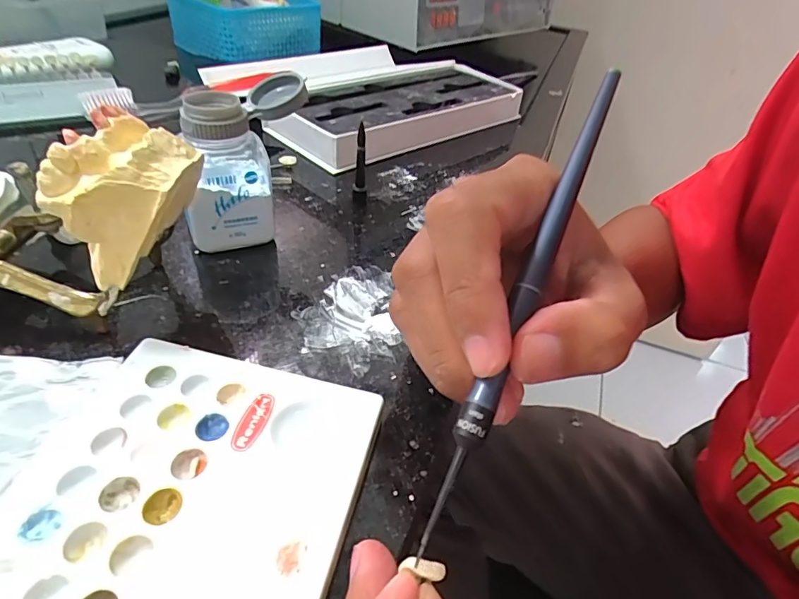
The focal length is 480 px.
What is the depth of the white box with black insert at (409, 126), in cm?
40.0
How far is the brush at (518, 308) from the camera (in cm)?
14.0
